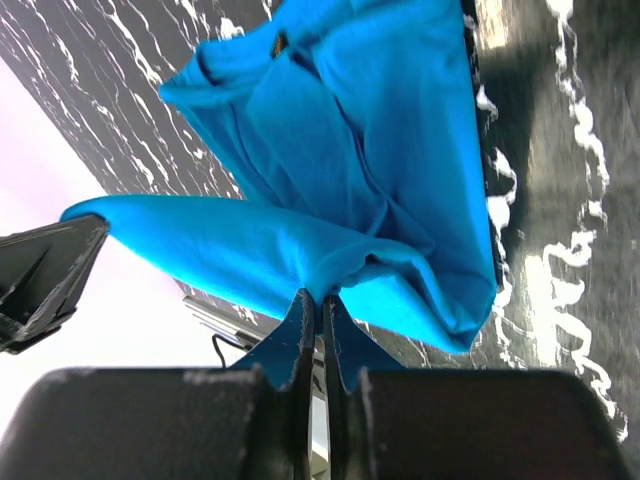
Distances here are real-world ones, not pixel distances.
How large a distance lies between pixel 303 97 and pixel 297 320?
0.166 meters

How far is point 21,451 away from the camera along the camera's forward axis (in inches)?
1.19

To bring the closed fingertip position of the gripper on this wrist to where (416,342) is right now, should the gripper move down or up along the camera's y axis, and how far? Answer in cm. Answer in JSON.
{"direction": "down", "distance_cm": 7.1}

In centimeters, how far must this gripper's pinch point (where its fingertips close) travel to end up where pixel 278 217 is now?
6.0

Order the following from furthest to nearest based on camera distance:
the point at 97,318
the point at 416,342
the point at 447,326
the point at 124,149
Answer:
the point at 97,318 > the point at 124,149 > the point at 416,342 > the point at 447,326

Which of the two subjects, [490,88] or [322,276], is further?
[490,88]

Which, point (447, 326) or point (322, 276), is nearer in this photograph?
point (322, 276)

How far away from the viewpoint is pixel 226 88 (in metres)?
0.271

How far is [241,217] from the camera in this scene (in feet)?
0.681

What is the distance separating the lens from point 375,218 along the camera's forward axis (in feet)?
0.786

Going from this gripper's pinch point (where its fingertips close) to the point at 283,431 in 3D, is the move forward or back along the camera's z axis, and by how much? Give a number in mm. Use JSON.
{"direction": "back", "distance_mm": 97}

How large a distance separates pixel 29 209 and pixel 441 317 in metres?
0.713

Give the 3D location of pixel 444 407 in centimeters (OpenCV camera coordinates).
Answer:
(1.0, 1.3, 3.2)

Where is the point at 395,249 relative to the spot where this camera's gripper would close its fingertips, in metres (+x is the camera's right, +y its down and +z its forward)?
(0.034, -0.017, 0.026)

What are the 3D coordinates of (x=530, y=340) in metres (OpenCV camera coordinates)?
(0.140, 0.065, 0.263)

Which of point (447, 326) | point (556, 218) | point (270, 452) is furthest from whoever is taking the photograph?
point (447, 326)

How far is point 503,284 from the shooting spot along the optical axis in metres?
0.245

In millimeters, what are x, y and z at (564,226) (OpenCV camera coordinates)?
(121, -9, 195)

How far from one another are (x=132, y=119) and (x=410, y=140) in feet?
1.141

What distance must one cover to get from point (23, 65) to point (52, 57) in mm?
126

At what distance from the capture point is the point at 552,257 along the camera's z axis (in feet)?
0.692

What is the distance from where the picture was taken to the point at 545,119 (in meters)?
0.168

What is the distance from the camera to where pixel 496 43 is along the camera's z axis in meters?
0.161

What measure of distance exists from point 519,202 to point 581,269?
0.049 metres

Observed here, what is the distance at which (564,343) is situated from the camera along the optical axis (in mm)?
246

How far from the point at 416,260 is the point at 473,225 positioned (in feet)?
0.173

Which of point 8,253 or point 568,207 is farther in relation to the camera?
point 8,253
